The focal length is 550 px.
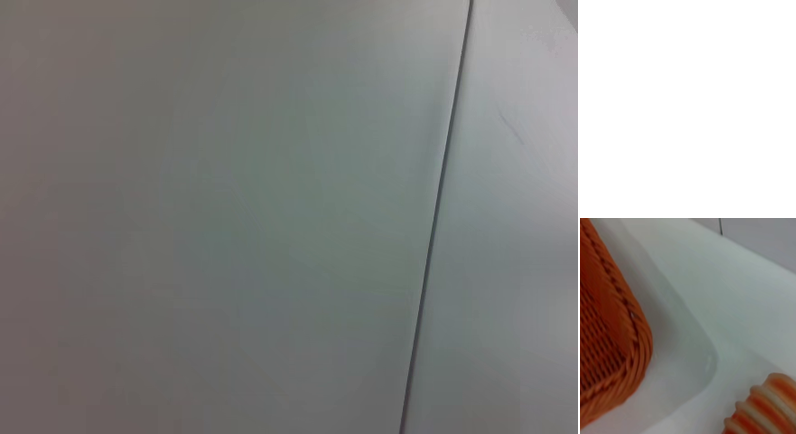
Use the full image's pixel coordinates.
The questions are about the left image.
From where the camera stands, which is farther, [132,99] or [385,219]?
[385,219]

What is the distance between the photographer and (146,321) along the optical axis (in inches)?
12.66

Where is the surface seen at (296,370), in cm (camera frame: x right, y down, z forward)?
(1.0, 10.8, 39.3)

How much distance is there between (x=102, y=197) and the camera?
31.7 cm

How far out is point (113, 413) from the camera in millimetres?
300

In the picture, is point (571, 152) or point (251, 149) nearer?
point (251, 149)

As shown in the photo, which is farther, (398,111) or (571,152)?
(571,152)

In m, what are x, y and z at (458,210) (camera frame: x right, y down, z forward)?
(0.186, -0.010, 0.588)

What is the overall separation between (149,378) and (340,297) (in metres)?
0.17

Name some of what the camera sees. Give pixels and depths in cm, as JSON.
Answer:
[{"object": "pale wall", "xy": [226, 217], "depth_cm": 37.1}]

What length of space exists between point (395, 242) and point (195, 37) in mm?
247

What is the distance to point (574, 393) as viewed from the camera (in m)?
0.70

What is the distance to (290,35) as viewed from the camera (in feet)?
1.46

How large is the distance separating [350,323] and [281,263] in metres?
0.09

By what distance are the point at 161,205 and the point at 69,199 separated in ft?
0.18

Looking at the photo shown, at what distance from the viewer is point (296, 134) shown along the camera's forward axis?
0.43 m

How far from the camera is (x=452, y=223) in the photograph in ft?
1.89

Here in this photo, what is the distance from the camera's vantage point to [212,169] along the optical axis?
1.217 ft
